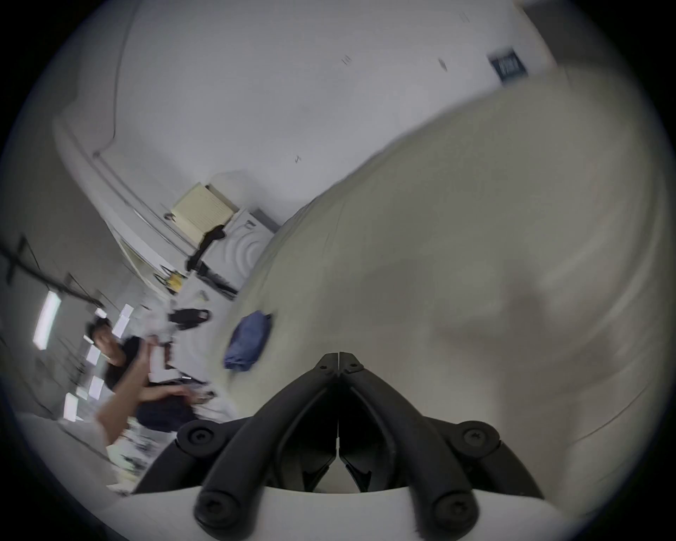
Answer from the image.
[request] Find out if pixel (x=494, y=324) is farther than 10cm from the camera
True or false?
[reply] true
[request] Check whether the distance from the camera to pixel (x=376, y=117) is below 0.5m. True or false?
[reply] false
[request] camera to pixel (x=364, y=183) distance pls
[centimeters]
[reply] Looks like 70cm.
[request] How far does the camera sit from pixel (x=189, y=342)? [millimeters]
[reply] Looks like 923mm.
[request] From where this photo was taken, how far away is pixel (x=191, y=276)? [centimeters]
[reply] That's 104cm.
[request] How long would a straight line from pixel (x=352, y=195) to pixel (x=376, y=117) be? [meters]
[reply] I'd say 0.51m.
